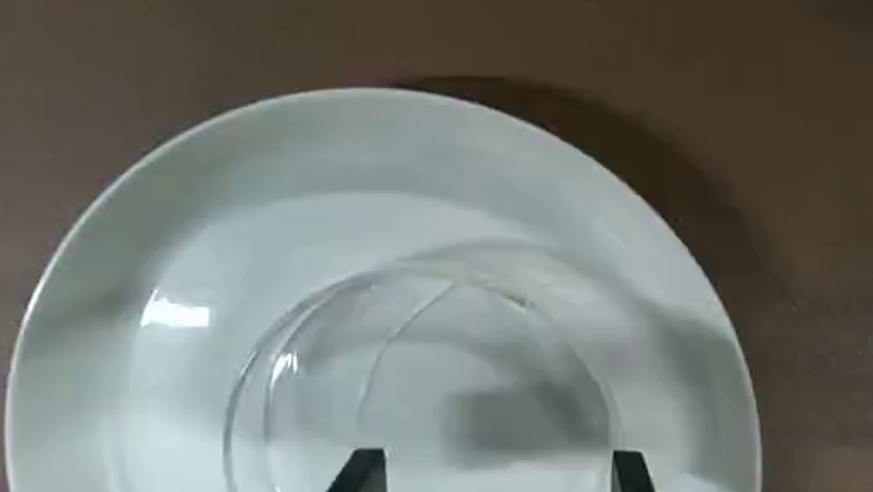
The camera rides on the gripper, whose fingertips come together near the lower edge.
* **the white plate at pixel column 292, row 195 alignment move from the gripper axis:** left by 5 centimeters, up by 7 centimeters
